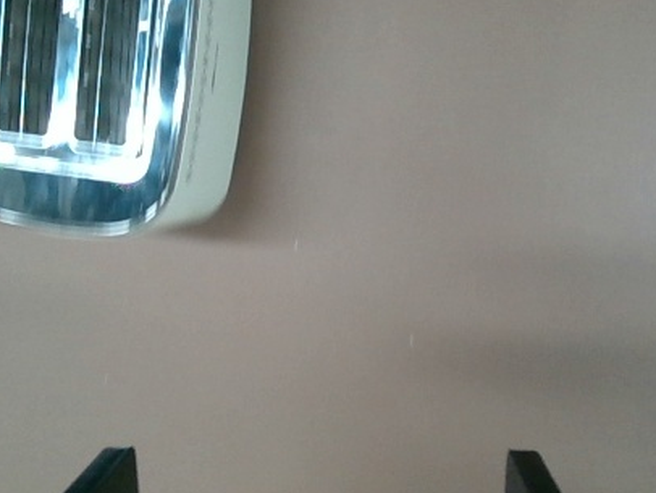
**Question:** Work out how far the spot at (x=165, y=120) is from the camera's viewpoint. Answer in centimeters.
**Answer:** Maybe 41.0cm.

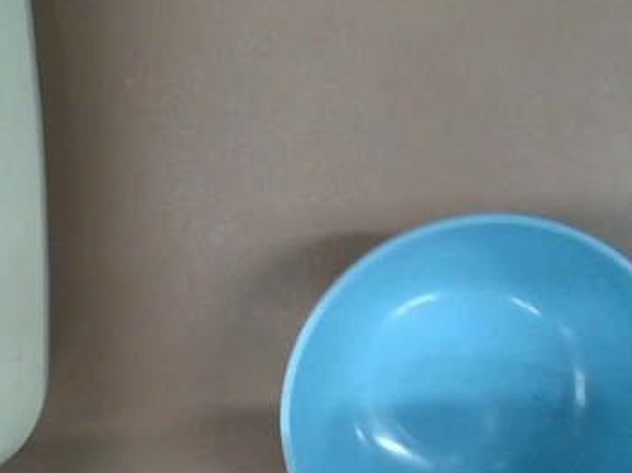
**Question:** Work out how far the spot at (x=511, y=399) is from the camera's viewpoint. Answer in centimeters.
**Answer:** Maybe 26.6cm.

